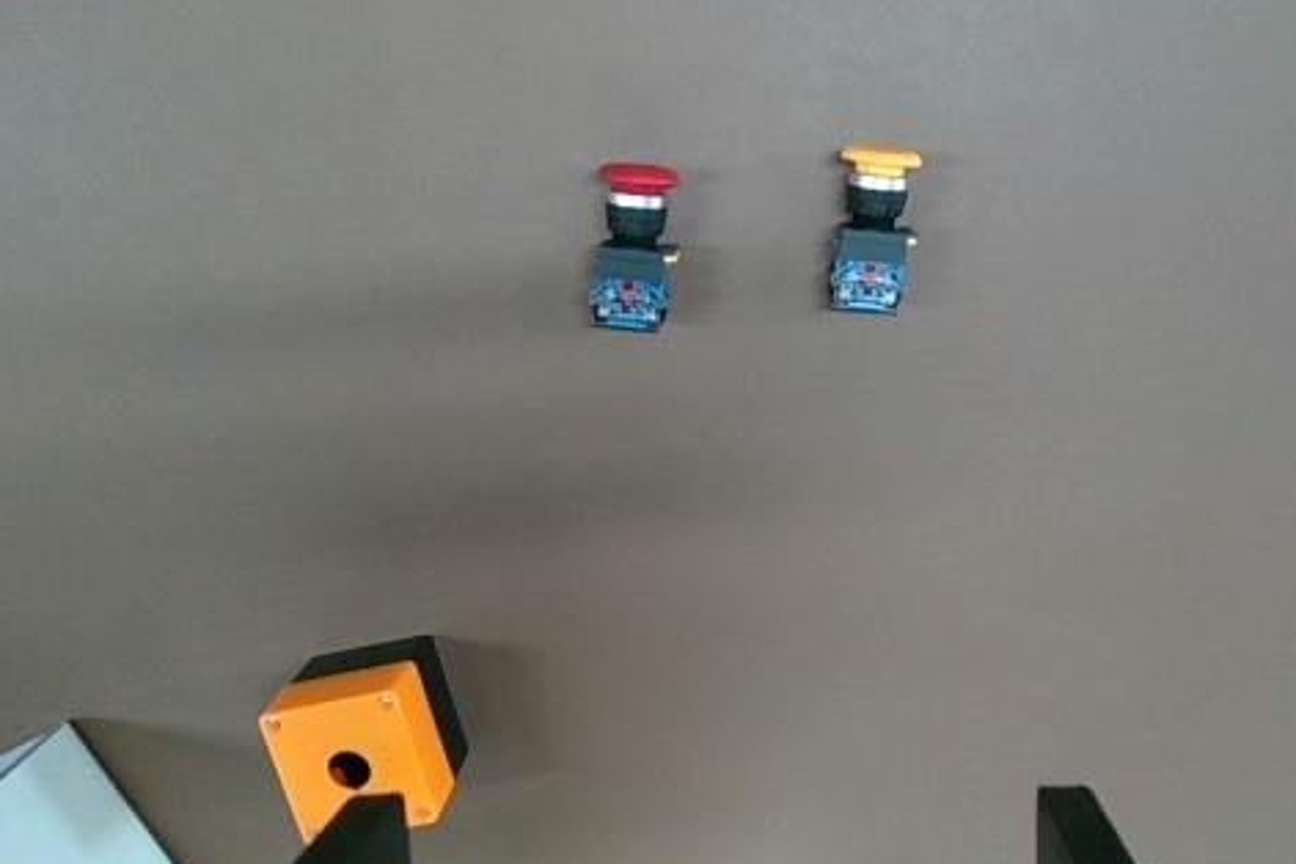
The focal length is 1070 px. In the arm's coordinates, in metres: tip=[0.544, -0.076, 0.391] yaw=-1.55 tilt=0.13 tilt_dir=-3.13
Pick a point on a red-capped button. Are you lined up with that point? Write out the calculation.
Red-capped button: at (642, 180)
Spot straight below the gripper: (765, 351)
Gap right in the picture ≈ -0.055 m
Gap up in the picture ≈ 0.088 m
Picture right, in the arm's axes = (cos(yaw), sin(yaw)) = (cos(-1.55), sin(-1.55)) = (0.021, -1.000)
Picture up, in the arm's axes = (-sin(yaw), cos(yaw)) = (1.000, 0.021)
Move = gap right × picture right + gap up × picture up = -0.055 × (0.021, -1.000) + 0.088 × (1.000, 0.021) = (0.087, 0.057) m
New position = tip + move = (0.544, -0.076) + (0.087, 0.057) = (0.631, -0.019) m
Distance to move = √(0.087² + 0.057²) = 0.104 m
Lined up (within 0.02 m)? 0.104 ≥ 0.02, so no
